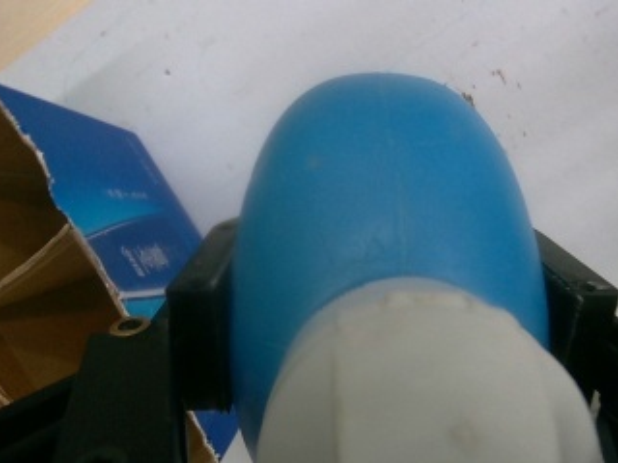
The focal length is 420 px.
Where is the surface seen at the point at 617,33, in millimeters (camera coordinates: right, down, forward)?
(259, -166, 336)

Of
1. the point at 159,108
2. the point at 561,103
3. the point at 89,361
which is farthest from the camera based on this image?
the point at 159,108

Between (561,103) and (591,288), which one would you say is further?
(561,103)

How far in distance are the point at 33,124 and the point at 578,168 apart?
0.40m

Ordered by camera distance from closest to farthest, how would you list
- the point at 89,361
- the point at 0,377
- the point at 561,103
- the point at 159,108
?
1. the point at 89,361
2. the point at 0,377
3. the point at 561,103
4. the point at 159,108

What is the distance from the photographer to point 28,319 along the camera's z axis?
11.45 inches

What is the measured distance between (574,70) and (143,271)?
0.37 m

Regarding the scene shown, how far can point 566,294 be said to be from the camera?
0.08 metres

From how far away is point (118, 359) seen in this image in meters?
0.07

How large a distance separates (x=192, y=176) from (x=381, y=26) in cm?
21.3

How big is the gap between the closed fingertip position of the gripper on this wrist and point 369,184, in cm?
4.1

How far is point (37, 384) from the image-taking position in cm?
27.2

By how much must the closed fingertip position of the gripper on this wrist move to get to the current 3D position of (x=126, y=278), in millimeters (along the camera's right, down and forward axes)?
(-119, 19, 130)

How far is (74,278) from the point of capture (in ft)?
1.09

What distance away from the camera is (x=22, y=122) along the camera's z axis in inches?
9.35

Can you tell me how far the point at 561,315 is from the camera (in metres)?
0.08

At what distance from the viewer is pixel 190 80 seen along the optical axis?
0.38m

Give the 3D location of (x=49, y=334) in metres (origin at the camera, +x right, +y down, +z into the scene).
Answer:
(-0.180, 0.072, 0.299)

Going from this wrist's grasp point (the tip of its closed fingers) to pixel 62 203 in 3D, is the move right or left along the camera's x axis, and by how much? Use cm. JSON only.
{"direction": "left", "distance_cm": 14.5}

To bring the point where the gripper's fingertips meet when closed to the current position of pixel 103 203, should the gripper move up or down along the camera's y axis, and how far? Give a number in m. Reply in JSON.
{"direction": "up", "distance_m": 0.025}

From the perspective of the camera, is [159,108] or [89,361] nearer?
[89,361]

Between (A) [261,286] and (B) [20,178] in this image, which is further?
(B) [20,178]

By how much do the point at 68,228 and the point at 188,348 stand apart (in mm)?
185

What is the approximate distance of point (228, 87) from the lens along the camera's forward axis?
37.6cm

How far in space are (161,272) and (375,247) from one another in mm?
238

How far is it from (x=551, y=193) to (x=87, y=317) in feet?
1.30

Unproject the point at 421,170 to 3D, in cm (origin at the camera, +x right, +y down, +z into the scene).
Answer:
(2.1, -1.1, 7.7)
